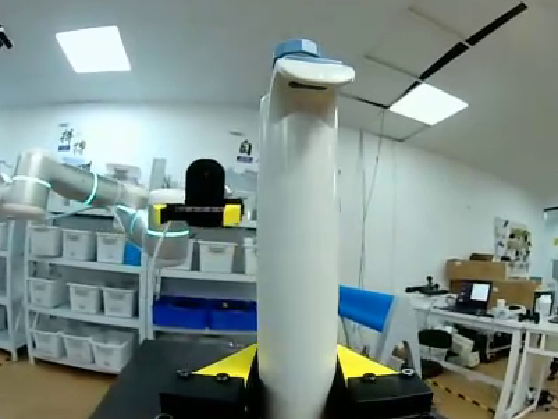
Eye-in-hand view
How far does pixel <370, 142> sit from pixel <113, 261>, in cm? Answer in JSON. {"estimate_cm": 290.5}
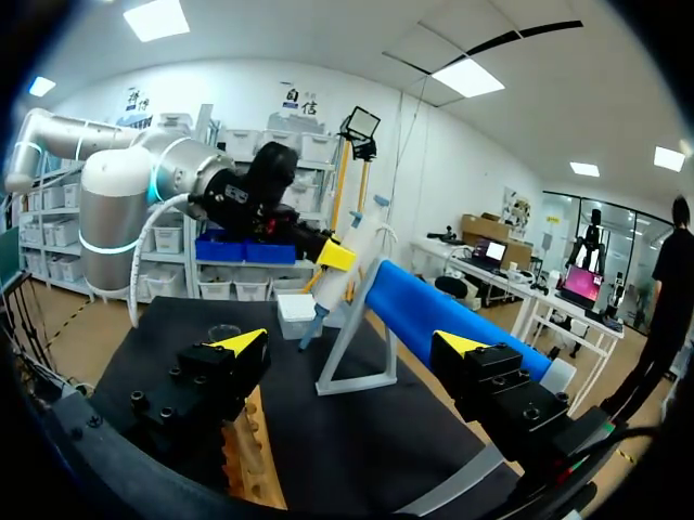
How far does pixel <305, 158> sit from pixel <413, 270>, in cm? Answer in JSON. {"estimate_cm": 190.6}
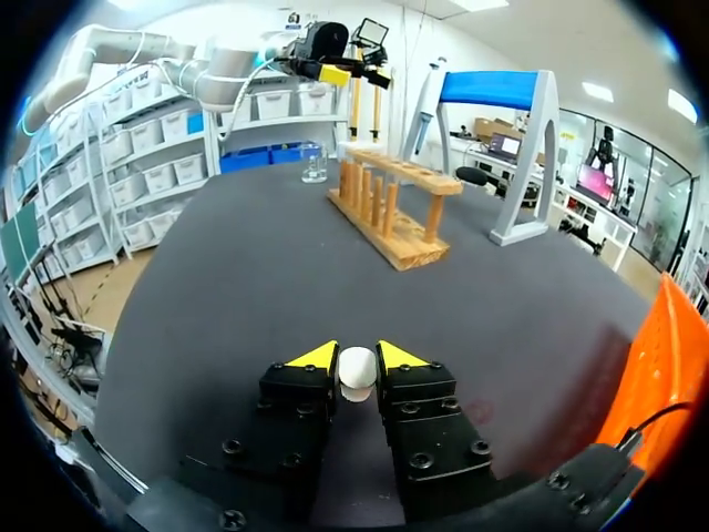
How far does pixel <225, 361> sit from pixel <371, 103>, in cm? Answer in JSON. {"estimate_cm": 270.0}
